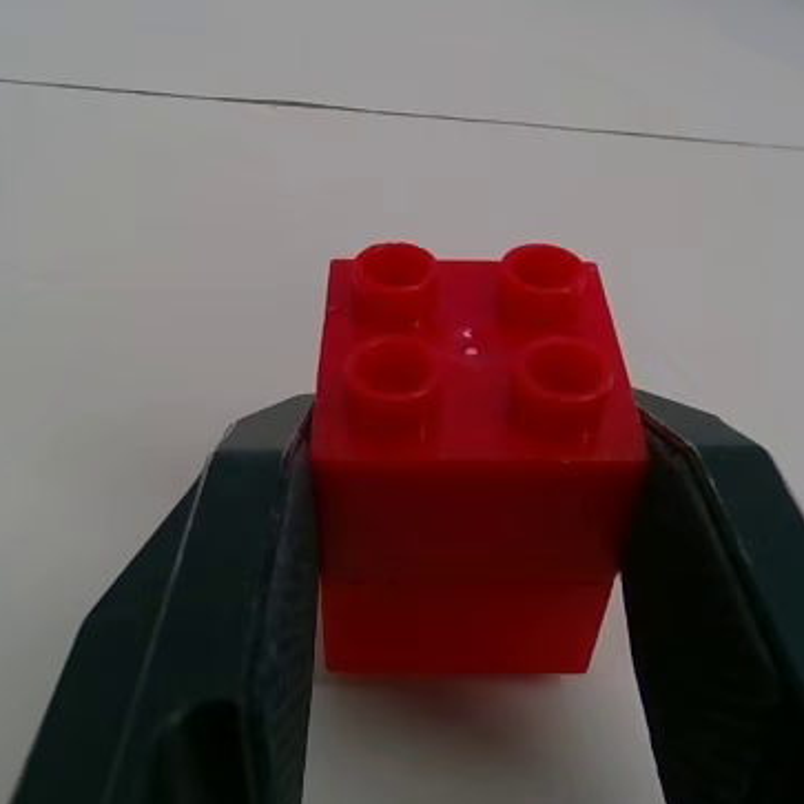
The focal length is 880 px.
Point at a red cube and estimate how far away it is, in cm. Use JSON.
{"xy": [472, 466], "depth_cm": 7.6}
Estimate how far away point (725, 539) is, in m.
0.065
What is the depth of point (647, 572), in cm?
7.8
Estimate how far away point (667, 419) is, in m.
0.080
